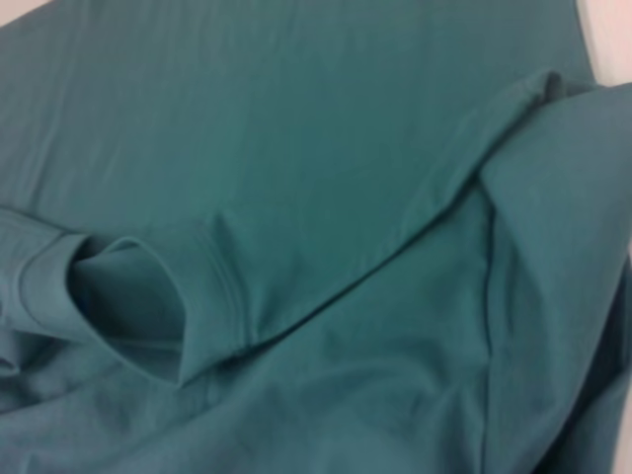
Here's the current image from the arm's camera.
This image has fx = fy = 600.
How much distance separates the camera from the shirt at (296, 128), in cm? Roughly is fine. 32 cm.
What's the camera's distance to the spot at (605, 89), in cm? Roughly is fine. 24 cm.
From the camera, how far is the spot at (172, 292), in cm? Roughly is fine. 30 cm.
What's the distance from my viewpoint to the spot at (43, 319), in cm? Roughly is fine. 29 cm.
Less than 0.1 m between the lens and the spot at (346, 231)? No.
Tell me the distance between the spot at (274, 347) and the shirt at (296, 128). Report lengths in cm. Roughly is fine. 12 cm.
